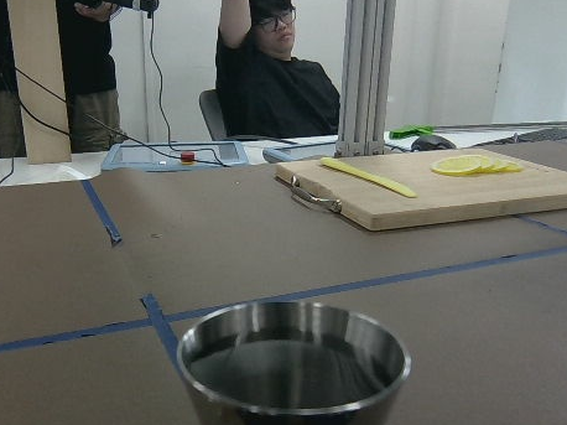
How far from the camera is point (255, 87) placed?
1957 mm

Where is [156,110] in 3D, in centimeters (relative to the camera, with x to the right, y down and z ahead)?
(-58.4, -46.6, 264.2)

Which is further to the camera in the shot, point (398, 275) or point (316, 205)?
point (316, 205)

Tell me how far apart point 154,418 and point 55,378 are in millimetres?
70

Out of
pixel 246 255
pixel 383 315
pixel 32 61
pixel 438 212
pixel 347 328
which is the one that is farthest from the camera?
pixel 32 61

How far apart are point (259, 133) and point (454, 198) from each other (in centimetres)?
138.2

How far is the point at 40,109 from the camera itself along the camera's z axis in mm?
1233

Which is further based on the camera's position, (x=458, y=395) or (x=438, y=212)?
(x=438, y=212)

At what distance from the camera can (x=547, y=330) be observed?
384 mm

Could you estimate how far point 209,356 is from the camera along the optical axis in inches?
7.06

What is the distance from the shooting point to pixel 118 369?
0.320m

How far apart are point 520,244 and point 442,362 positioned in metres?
0.239

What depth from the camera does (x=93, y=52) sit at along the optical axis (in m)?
1.569

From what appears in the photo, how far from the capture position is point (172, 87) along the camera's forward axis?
265.4 cm

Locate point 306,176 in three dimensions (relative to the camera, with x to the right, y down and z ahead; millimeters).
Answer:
(27, -42, 691)

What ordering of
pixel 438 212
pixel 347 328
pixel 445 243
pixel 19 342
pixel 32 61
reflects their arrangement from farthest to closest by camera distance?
pixel 32 61 → pixel 438 212 → pixel 445 243 → pixel 19 342 → pixel 347 328

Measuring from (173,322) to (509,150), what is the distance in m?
0.747

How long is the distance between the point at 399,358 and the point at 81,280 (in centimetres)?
32.7

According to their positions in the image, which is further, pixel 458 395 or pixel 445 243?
pixel 445 243

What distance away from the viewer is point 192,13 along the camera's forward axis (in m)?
2.602

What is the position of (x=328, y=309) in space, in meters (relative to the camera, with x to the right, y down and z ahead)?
(0.015, 0.032, 0.190)

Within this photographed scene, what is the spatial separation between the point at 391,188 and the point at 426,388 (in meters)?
0.345

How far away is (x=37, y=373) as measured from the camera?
1.024 ft
